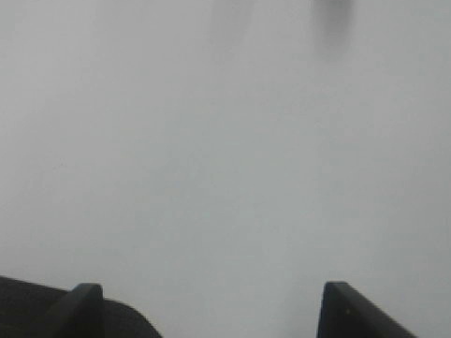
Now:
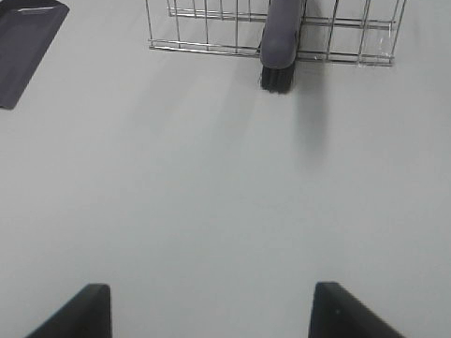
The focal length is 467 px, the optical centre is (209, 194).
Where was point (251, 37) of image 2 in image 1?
out of view
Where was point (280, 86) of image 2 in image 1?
out of view
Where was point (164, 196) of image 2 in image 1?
[156, 92]
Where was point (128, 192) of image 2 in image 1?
[114, 88]
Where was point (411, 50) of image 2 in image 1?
out of view
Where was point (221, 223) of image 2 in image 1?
[224, 125]
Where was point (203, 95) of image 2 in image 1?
out of view
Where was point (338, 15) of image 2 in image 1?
out of view
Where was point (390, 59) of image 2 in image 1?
out of view
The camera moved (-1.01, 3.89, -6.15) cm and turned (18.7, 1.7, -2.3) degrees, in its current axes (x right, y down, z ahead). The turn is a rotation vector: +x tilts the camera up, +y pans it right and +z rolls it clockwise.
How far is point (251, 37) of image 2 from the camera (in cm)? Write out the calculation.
Match in image 1: out of view, so can't triangulate
Estimated depth ≈ 60.3 cm
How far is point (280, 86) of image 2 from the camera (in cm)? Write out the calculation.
Match in image 1: out of view, so can't triangulate
Estimated depth ≈ 53.6 cm
